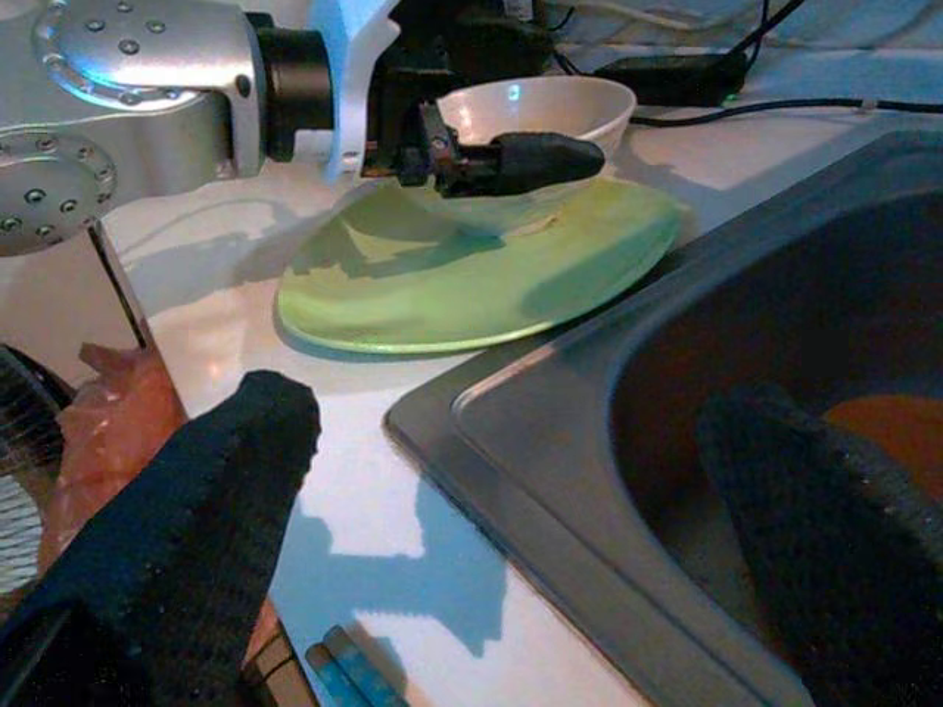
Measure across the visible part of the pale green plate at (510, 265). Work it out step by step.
Real span ≈ 21.1 cm
Edge pixels: (285, 273), (656, 261)
Apparent span = √((656 - 285)² + (273 - 261)²) = 371 px
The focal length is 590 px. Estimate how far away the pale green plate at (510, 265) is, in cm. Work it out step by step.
Distance = focal length · real span / apparent span = 590 · 21.1 / 371 = 33.6 cm
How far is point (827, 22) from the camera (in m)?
0.458
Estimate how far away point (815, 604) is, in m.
0.074
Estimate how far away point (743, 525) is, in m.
0.090
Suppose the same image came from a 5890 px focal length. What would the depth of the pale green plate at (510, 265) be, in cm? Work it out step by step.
Distance = focal length · real span / apparent span = 5890 · 21.1 / 371 = 335.0 cm
